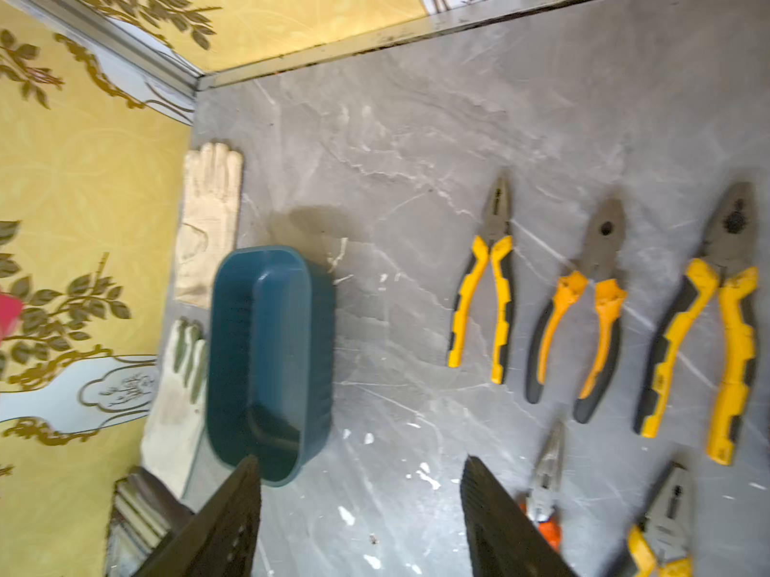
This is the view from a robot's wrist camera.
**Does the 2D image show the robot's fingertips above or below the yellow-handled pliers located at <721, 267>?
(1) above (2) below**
(2) below

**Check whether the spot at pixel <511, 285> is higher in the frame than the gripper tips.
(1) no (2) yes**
(2) yes

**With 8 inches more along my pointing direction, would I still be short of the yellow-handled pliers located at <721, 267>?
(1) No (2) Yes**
(1) No

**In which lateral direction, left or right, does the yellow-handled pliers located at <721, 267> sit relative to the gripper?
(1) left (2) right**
(2) right

